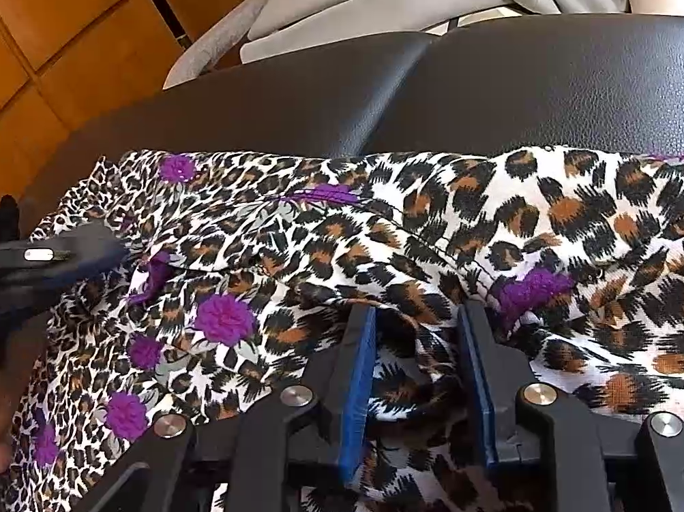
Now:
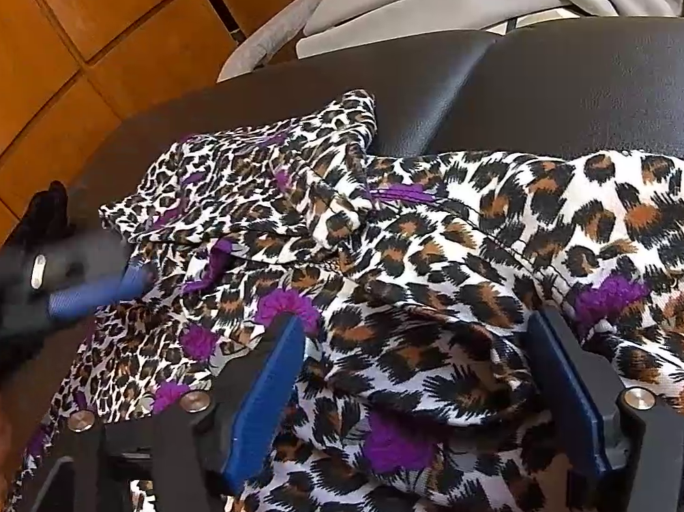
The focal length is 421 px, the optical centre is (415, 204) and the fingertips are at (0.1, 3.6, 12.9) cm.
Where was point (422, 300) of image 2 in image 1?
[351, 301]
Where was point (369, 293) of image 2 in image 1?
[300, 296]
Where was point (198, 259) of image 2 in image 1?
[140, 273]
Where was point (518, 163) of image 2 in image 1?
[443, 163]
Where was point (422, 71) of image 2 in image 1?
[358, 74]
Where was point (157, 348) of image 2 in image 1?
[107, 360]
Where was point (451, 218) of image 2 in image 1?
[375, 219]
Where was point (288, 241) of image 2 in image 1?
[221, 247]
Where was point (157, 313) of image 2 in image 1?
[105, 325]
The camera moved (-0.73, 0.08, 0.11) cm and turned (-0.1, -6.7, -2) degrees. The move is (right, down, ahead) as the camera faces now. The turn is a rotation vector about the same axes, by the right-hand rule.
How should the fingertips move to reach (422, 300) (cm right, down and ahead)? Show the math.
Match in image 1: (351, 301)
Lens distortion: too large to triangulate
Estimated depth ≈ 12.2 cm
Right of the camera = (x − centre x) × depth / focal length = (422 − 415) × 12.2 / 421 = 0.2 cm
Down from the camera = (y − centre y) × depth / focal length = (300 − 204) × 12.2 / 421 = 2.8 cm
Offset = (right, down, depth) − fingertips = (0.2, 2.8, 12.2) − (0.1, 3.6, 12.9) = (0.1, -0.8, -0.7) cm
Between the fingers? yes
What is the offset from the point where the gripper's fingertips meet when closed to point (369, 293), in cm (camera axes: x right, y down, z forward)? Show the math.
Match in image 1: (300, 296)
Lens distortion: too large to triangulate
Estimated depth ≈ 13.3 cm
Right of the camera = (x − centre x) × depth / focal length = (369 − 415) × 13.3 / 421 = -1.5 cm
Down from the camera = (y − centre y) × depth / focal length = (293 − 204) × 13.3 / 421 = 2.8 cm
Offset = (right, down, depth) − fingertips = (-1.5, 2.8, 13.3) − (0.1, 3.6, 12.9) = (-1.6, -0.8, 0.4) cm
Between the fingers? maybe
